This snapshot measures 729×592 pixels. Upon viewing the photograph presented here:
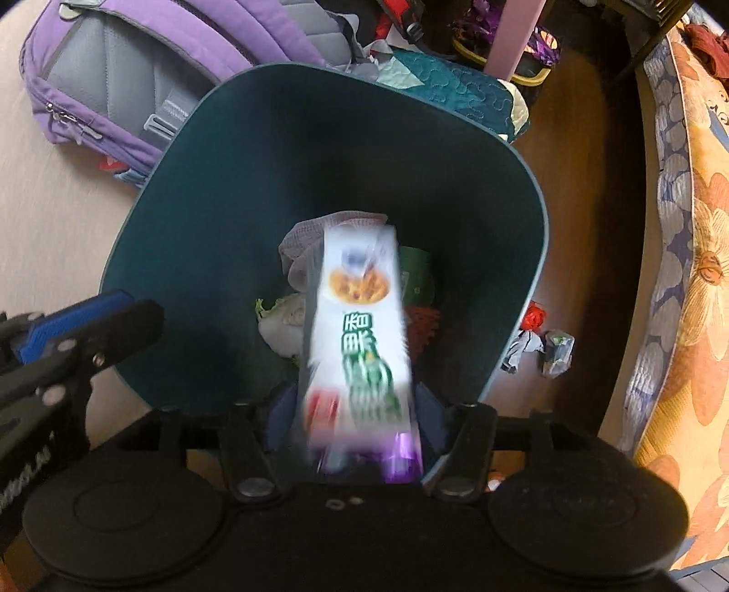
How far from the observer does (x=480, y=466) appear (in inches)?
2.46

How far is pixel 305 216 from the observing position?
36.3 cm

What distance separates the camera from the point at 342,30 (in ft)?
1.229

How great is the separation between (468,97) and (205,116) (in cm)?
43.6

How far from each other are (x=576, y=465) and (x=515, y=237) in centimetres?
14.4

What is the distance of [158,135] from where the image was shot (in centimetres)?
27.1

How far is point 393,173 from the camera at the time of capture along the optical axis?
0.790ft

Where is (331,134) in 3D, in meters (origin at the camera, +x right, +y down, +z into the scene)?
(-0.019, -0.129, 0.222)

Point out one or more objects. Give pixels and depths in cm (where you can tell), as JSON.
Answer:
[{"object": "bed", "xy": [693, 228]}, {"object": "white cookie box", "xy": [358, 346], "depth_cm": 14.9}]

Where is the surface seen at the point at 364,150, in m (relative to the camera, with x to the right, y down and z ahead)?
(0.005, -0.117, 0.228)

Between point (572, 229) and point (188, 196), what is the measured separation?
92.1 cm

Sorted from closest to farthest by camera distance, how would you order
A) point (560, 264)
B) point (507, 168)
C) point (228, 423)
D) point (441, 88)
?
point (228, 423), point (507, 168), point (441, 88), point (560, 264)

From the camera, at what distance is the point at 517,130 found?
0.590 meters

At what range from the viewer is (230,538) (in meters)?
0.043

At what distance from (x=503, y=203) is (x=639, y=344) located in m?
0.641

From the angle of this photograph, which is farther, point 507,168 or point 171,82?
point 171,82

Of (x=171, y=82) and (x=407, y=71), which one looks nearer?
(x=171, y=82)

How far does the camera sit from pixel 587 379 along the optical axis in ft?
2.495
